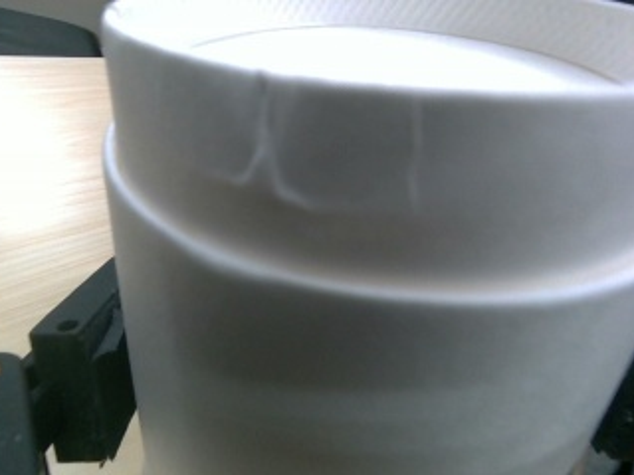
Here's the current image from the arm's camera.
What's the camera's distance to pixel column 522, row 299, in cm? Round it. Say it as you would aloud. Four centimetres.
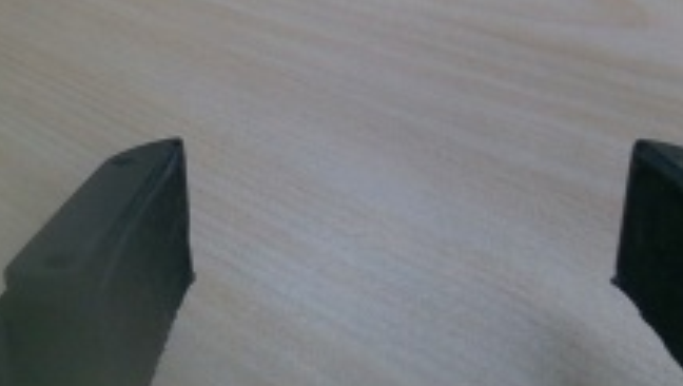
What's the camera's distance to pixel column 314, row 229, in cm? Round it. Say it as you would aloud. Fifteen centimetres.
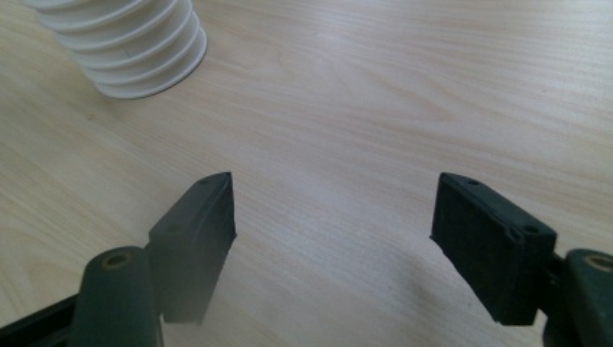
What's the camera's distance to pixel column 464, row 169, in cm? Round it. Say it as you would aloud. Fifteen centimetres.
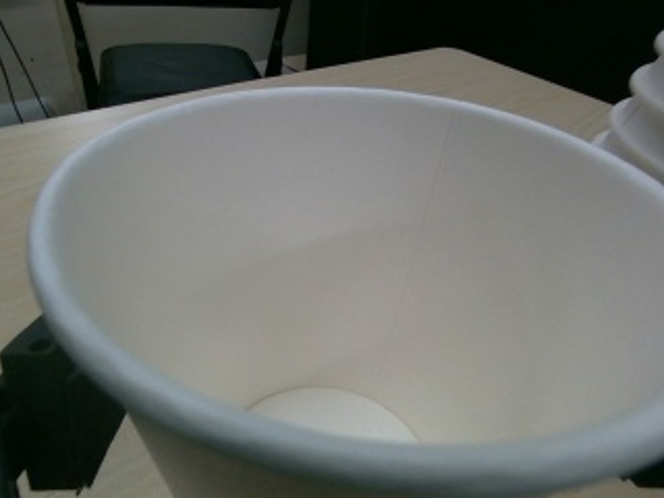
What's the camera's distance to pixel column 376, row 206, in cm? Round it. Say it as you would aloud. Ten centimetres.
